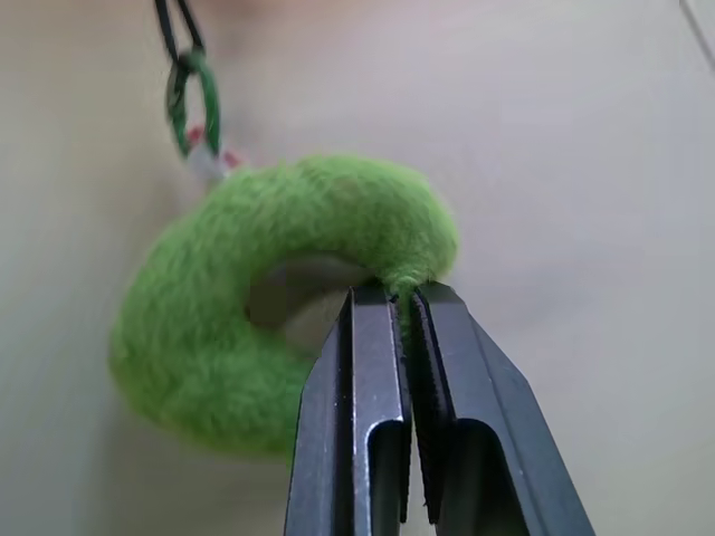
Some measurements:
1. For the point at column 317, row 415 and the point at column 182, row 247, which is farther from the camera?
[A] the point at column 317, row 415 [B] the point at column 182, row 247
B
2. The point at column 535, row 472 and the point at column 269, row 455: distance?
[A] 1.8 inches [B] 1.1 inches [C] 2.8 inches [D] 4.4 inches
A
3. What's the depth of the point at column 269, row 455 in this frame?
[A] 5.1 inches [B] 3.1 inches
B
